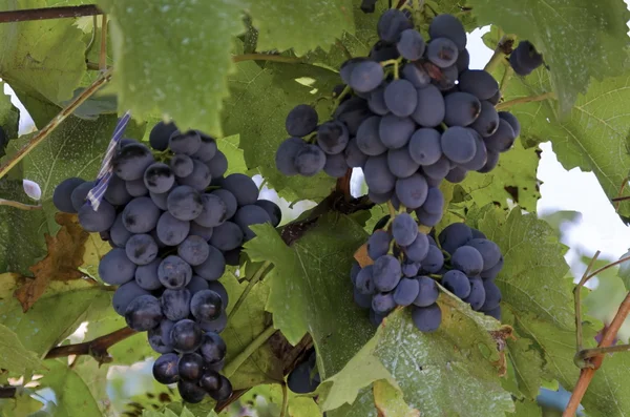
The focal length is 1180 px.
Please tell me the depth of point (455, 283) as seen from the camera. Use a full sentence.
Seen from the camera, point (455, 283) lies at a depth of 28.4 inches.
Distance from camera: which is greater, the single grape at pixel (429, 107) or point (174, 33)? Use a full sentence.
Between the single grape at pixel (429, 107) and point (174, 33), the one lying at greater depth is the single grape at pixel (429, 107).
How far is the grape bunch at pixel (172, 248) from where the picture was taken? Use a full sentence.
As far as I can tell, the grape bunch at pixel (172, 248) is 29.2 inches from the camera.
